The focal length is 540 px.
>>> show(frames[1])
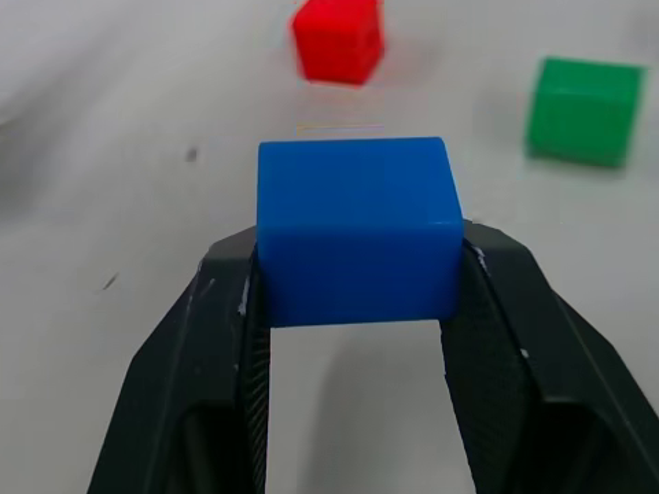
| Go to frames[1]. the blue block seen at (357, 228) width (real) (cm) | 3 |
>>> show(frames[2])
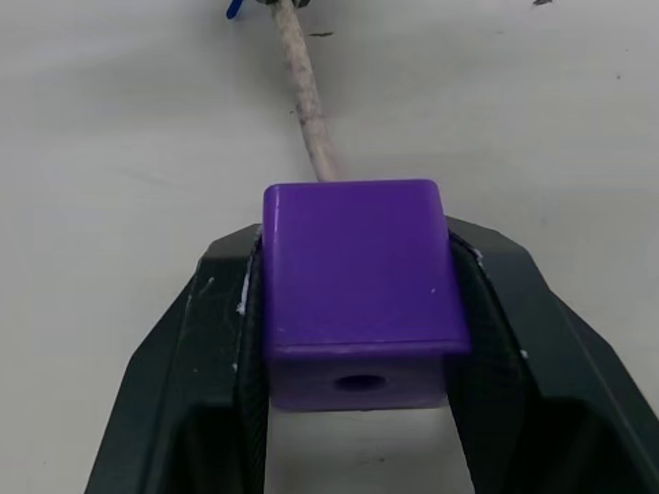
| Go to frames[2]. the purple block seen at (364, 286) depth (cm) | 7 |
